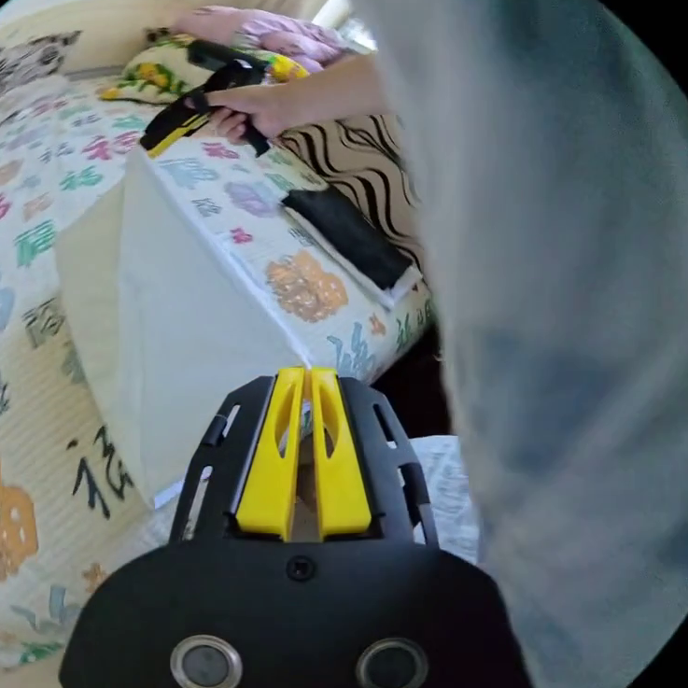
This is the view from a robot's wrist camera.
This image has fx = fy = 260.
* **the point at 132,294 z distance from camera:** 28.7 centimetres.
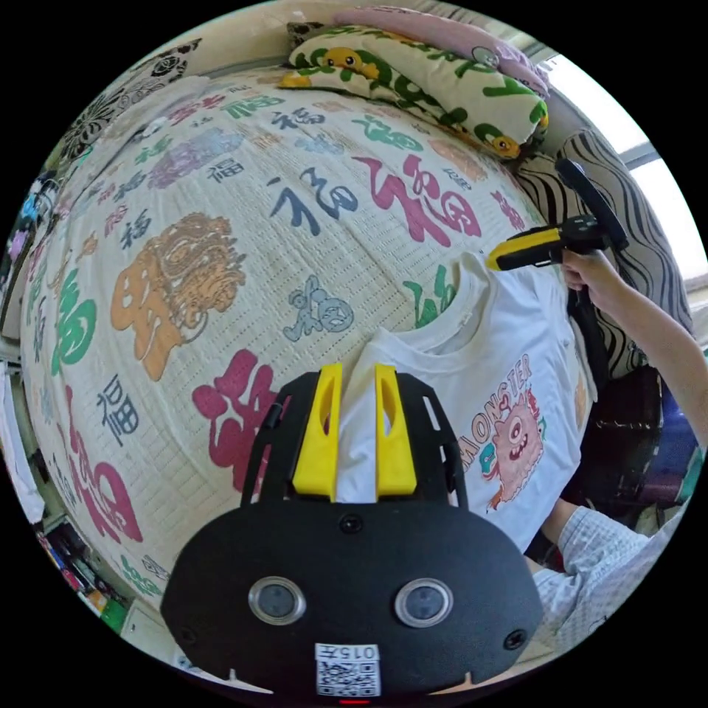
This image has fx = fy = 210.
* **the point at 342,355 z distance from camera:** 18.5 centimetres.
